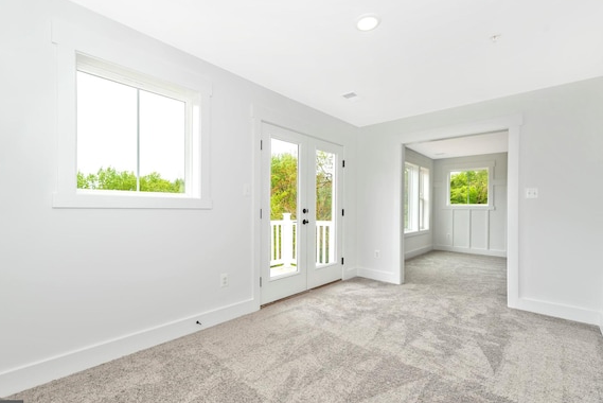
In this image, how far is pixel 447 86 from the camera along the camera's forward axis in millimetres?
3183

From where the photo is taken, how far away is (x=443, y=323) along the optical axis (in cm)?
284

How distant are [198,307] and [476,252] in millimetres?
6792

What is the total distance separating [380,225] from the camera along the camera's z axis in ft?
14.8

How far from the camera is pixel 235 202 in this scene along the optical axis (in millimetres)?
2885

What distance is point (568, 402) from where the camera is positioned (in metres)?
1.75

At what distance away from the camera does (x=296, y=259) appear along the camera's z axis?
12.1 feet

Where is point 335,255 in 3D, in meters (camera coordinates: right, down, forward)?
(0.50, 0.80, 4.32)

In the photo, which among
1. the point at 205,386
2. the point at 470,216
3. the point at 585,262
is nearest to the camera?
the point at 205,386

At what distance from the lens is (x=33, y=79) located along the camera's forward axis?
169 cm

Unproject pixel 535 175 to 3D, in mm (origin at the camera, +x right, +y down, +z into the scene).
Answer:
(2595, -291, 3282)

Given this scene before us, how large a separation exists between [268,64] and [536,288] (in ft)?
12.2

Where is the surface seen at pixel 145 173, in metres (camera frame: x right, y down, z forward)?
(-1.33, -0.24, 2.36)

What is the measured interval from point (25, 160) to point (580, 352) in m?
4.18

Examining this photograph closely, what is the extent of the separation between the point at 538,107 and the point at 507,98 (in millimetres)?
335

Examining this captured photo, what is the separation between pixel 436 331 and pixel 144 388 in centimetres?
239

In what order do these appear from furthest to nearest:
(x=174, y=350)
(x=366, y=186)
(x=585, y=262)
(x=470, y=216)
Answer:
(x=470, y=216)
(x=366, y=186)
(x=585, y=262)
(x=174, y=350)

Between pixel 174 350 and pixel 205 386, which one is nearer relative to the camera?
pixel 205 386

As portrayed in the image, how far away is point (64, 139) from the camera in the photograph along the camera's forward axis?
1806mm

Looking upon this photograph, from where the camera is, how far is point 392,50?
2.43 meters

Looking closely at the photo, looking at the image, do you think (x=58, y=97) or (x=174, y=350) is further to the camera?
(x=174, y=350)

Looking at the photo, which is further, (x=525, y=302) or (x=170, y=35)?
(x=525, y=302)

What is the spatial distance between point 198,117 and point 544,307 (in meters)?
4.07
